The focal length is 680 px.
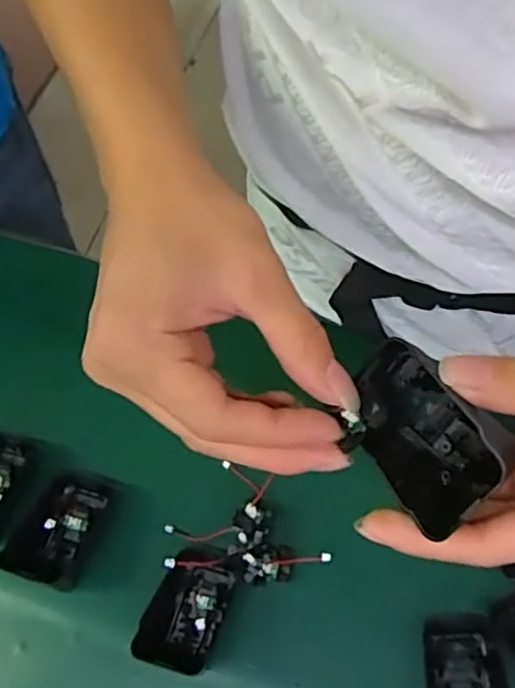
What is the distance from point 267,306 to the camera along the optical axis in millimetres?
247

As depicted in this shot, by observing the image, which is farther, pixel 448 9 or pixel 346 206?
pixel 346 206

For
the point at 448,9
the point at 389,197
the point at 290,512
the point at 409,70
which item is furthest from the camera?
the point at 290,512

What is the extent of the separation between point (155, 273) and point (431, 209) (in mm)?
131

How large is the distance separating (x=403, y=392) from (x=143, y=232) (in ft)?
0.383

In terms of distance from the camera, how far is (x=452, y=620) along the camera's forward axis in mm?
402

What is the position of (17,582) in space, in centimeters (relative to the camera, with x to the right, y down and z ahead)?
(-14.9, 15.1, 45.7)

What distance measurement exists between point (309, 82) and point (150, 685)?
1.147ft

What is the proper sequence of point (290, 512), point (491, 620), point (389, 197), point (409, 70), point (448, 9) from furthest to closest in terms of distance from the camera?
point (290, 512) → point (491, 620) → point (389, 197) → point (409, 70) → point (448, 9)

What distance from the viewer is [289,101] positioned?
31.6 cm

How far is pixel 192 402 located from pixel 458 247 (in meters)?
0.152

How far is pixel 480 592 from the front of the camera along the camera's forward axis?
40.3 centimetres

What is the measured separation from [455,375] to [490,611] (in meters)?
0.231

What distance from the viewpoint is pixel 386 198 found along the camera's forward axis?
301 millimetres

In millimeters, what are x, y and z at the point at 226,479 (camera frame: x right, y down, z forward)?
(-18, 90, 461)

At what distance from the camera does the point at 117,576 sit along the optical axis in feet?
1.467

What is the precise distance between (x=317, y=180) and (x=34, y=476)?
27.2 centimetres

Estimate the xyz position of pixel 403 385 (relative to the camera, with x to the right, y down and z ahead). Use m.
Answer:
(0.060, 0.017, 0.271)

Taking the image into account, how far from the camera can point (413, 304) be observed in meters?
0.377

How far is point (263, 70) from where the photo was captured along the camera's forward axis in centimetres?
32.4

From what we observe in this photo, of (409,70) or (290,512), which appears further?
(290,512)

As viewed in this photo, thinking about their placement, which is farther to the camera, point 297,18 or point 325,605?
point 325,605

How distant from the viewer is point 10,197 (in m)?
0.614
